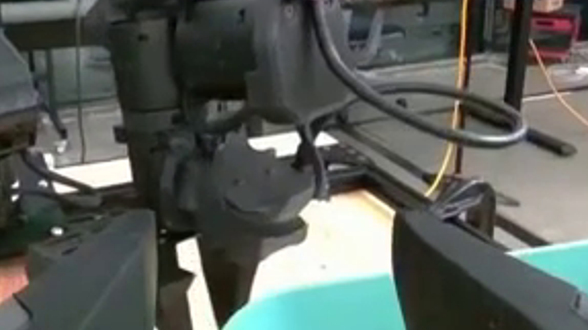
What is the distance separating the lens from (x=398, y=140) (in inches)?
125.97

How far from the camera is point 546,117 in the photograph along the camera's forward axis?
3516mm

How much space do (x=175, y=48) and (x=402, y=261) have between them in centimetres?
24.1

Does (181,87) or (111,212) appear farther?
(111,212)

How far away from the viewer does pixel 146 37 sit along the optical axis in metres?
0.323

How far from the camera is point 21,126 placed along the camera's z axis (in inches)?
20.59

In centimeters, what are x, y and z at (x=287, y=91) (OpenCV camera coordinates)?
(-0.3, -3.3, 29.5)

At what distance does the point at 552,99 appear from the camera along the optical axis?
149.25 inches

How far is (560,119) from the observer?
3488mm

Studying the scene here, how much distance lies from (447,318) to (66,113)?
134.33 inches

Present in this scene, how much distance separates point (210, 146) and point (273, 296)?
88 mm

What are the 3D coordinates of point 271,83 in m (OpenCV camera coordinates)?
(-0.011, -0.036, 0.293)

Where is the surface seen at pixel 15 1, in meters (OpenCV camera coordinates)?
(-0.425, -0.250, 0.959)

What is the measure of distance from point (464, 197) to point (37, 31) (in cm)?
63.4

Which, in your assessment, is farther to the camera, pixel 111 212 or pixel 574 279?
pixel 111 212

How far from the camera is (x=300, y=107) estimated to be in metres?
0.302

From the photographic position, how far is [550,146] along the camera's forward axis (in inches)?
124.71

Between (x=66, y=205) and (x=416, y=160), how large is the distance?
2.467m

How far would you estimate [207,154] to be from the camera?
0.350 meters

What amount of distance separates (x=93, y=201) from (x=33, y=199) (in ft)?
0.180
